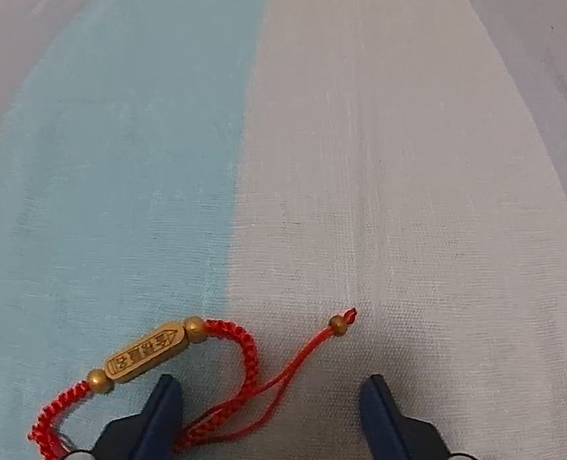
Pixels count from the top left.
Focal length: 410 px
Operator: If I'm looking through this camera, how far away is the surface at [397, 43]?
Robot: Approximately 212 mm.
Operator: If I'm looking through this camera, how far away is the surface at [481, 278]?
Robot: Approximately 136 mm.
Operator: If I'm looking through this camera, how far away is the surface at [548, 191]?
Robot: Approximately 158 mm.
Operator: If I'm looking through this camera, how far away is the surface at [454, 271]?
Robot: Approximately 137 mm.
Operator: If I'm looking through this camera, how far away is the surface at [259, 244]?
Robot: Approximately 145 mm.
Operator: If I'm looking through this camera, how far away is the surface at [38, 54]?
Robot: Approximately 228 mm.
